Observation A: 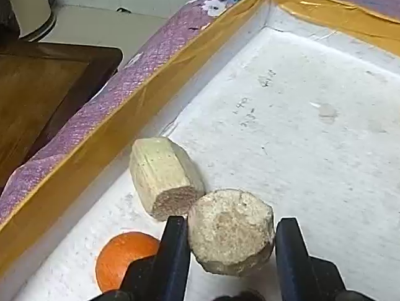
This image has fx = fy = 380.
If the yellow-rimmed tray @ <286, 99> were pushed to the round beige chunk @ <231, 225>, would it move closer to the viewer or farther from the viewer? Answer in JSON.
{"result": "closer"}
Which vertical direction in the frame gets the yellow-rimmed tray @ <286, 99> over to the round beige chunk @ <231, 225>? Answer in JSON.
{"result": "down"}
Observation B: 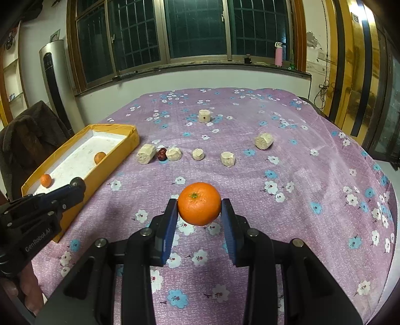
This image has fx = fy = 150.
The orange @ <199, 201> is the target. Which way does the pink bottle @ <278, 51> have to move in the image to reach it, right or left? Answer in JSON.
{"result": "left"}
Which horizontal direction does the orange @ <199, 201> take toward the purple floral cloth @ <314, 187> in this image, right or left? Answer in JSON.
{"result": "right"}
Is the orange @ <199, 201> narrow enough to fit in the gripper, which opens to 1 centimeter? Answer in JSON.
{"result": false}
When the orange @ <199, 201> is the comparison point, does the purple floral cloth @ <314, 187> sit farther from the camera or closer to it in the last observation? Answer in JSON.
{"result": "farther"}
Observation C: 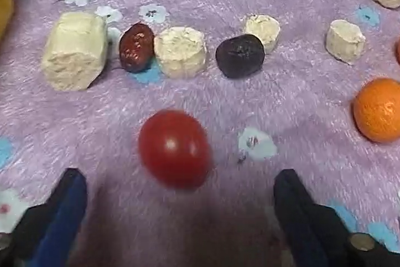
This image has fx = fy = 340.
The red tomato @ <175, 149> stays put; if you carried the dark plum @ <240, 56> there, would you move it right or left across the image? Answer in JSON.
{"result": "left"}
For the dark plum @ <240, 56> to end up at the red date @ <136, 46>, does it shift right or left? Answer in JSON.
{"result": "left"}
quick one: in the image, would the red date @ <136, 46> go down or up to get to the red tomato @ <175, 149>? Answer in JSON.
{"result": "down"}
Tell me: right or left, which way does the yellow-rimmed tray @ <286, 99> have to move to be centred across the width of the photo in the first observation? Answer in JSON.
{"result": "left"}
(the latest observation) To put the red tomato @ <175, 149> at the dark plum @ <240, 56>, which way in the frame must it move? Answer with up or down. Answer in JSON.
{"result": "up"}
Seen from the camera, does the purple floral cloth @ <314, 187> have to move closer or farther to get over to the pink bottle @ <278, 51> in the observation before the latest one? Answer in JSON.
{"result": "farther"}
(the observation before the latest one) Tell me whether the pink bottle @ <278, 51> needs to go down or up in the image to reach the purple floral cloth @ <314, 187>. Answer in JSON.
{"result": "down"}
